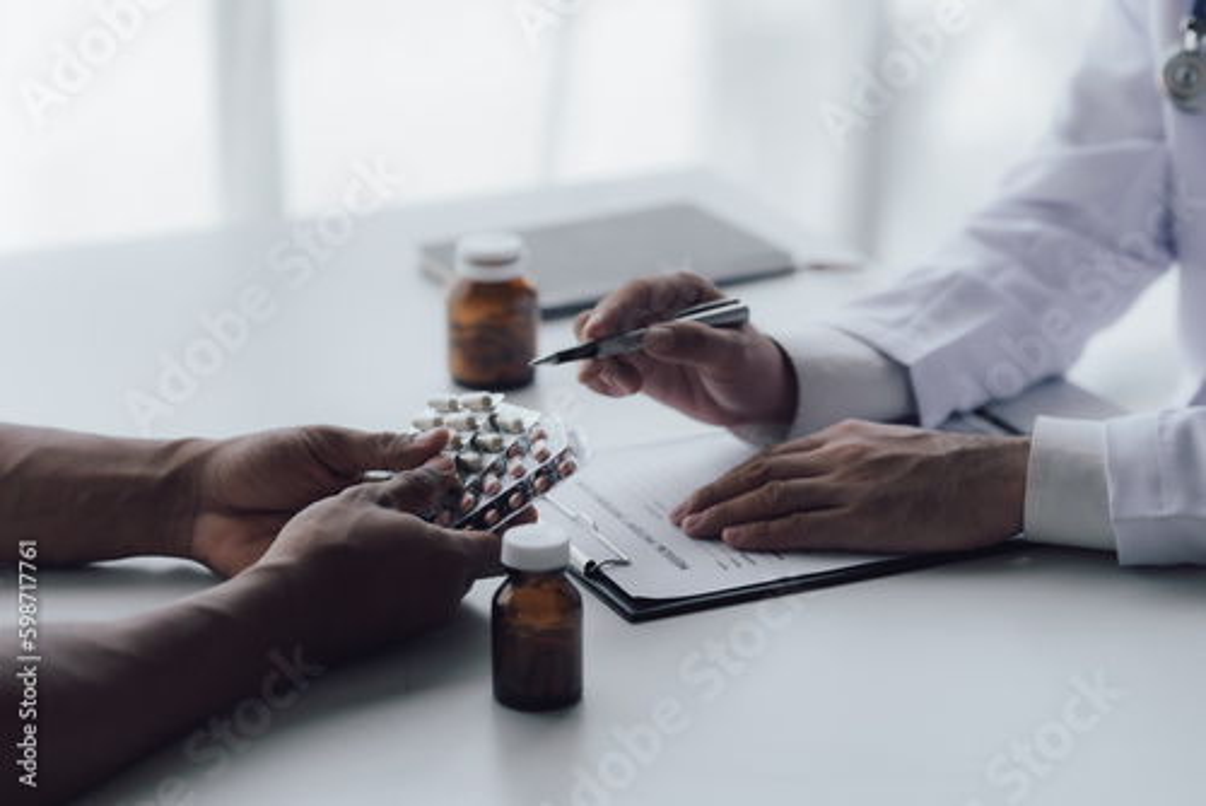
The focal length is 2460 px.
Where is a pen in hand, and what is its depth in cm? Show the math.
Position in the image: (635, 336)
Endpoints: (534, 365), (746, 307)
Size in pixels = √((746 - 534)² + (365 - 307)²) = 220 px
True size ≈ 12.4 cm
Depth = focal length × true size / size in pixels = 2460 × 12.4 / 220 = 138.7 cm
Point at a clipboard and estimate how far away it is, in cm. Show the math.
Position in the image: (797, 568)
Endpoints: (570, 568), (1115, 413)
Size in pixels = √((1115 - 570)² + (568 - 413)²) = 567 px
True size ≈ 29.3 cm
Depth = focal length × true size / size in pixels = 2460 × 29.3 / 567 = 127.1 cm
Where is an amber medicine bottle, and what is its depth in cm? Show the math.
Position in the image: (536, 623)
Endpoints: (536, 524), (539, 710)
Size in pixels = √((539 - 536)² + (710 - 524)²) = 186 px
True size ≈ 8.5 cm
Depth = focal length × true size / size in pixels = 2460 × 8.5 / 186 = 112.4 cm
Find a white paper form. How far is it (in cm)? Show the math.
Position in the image: (652, 532)
Endpoints: (560, 486), (881, 558)
Size in pixels = √((881 - 560)² + (558 - 486)²) = 329 px
True size ≈ 17.5 cm
Depth = focal length × true size / size in pixels = 2460 × 17.5 / 329 = 130.9 cm
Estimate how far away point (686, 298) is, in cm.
140.6
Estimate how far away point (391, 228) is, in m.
1.77
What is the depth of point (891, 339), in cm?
145.8
